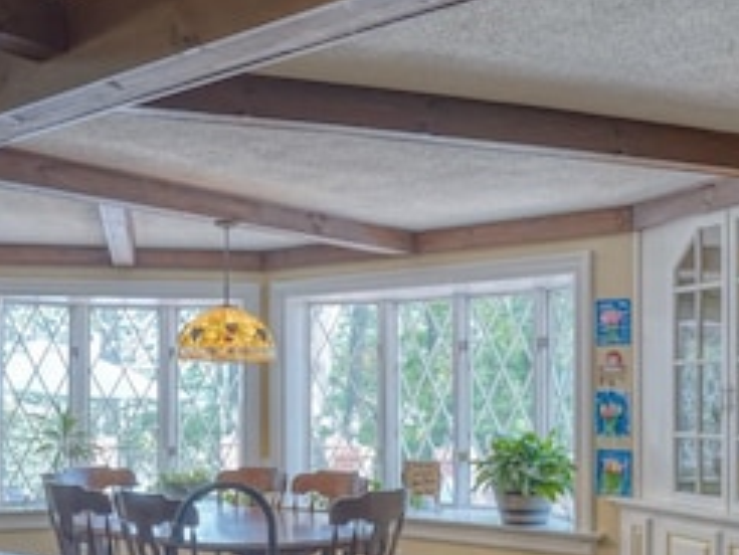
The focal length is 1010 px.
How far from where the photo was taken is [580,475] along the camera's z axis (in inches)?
206

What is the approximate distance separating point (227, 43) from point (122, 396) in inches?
186

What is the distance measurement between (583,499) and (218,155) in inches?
103

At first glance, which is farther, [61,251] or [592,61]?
[61,251]

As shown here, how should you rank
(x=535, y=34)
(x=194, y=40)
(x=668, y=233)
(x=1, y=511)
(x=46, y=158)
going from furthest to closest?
(x=1, y=511) > (x=668, y=233) > (x=46, y=158) > (x=535, y=34) > (x=194, y=40)

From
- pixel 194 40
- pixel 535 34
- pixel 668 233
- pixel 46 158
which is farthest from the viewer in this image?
pixel 668 233

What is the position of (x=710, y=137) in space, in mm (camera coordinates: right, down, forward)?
(1260, -508, 3744)

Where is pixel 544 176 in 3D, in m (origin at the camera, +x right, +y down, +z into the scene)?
(0.79, -0.44, 4.56)

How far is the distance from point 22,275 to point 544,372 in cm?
330

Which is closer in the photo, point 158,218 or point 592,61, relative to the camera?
point 592,61

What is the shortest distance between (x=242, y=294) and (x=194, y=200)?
2.00 meters

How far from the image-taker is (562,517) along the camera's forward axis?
551 centimetres

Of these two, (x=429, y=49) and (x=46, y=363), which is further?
(x=46, y=363)

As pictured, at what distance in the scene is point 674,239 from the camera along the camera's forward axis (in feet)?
16.2

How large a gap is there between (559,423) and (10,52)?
3.74 meters

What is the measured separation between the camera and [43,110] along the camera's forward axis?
2803mm

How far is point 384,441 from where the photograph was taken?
6144 mm

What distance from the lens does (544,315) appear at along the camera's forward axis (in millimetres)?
5659

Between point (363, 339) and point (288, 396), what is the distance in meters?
0.66

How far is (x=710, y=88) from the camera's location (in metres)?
3.24

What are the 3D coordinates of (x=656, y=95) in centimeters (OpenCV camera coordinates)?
(93, -58, 330)

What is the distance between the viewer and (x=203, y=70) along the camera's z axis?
2460 millimetres

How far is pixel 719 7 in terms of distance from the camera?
2555 millimetres
